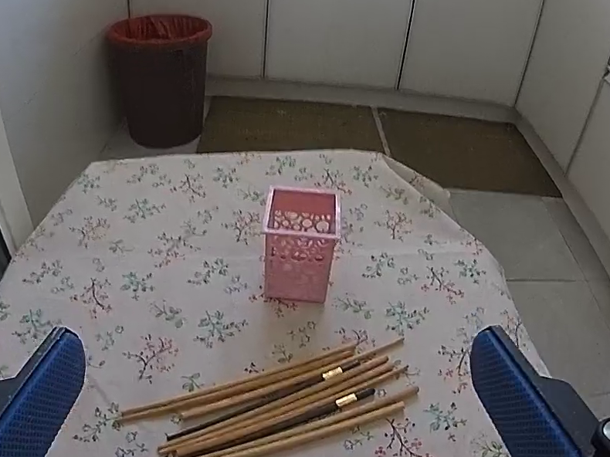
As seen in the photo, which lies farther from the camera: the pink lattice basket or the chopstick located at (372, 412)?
pink lattice basket
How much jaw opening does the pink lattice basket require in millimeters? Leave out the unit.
69
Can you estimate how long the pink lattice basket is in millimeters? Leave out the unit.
120
